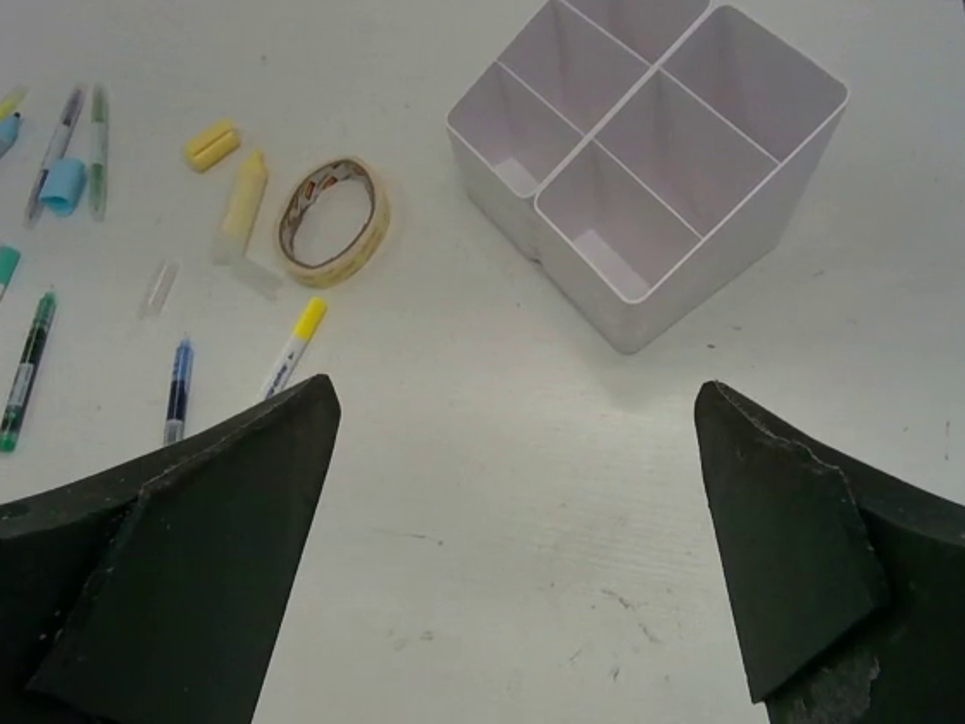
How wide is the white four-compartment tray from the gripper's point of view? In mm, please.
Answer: ~215 mm.
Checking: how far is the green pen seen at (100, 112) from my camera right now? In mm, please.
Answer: ~567 mm.
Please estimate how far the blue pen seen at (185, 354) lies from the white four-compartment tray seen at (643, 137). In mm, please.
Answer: ~331 mm.
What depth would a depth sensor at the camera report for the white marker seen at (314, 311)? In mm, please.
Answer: ~452 mm.
